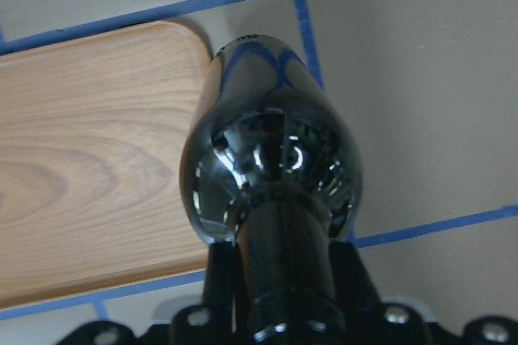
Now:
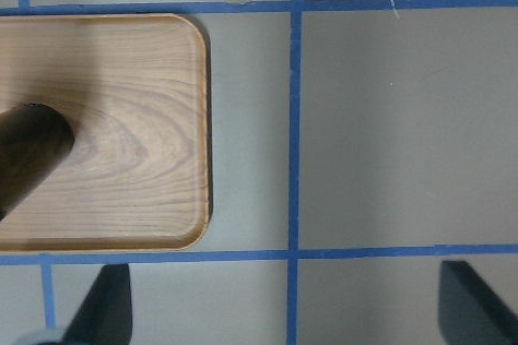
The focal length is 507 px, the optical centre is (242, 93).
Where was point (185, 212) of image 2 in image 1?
hidden
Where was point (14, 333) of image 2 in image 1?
out of view
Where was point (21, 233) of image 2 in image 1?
[60, 274]
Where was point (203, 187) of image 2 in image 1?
hidden
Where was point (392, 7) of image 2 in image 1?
out of view
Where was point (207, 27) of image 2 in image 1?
[203, 26]
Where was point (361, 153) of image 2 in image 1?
[399, 126]
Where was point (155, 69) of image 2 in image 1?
[158, 83]
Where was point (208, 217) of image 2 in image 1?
hidden
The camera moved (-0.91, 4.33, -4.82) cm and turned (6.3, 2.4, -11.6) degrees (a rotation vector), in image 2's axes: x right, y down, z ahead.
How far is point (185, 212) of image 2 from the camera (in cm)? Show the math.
Same point in image 1: hidden, so can't triangulate
Depth ≈ 48.7 cm
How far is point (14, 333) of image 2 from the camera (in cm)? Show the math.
Same point in image 1: out of view, so can't triangulate
Depth ≈ 51.2 cm
